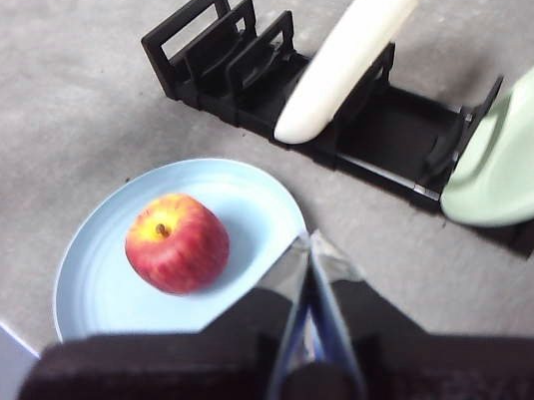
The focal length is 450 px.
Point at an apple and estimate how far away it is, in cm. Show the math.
Location: (177, 242)
Opposite edges: (143, 211), (213, 281)
Size in the image = sqrt((213 - 143)^2 + (281 - 211)^2) = 99 px
Real size: about 7.4 cm
Distance = focal length * real size / size in the image = 450 * 7.4 / 99 = 33.6 cm
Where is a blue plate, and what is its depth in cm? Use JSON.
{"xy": [101, 297], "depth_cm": 36.6}
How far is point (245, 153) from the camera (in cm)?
45.4
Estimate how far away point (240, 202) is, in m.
0.41
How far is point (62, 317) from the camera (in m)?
0.34
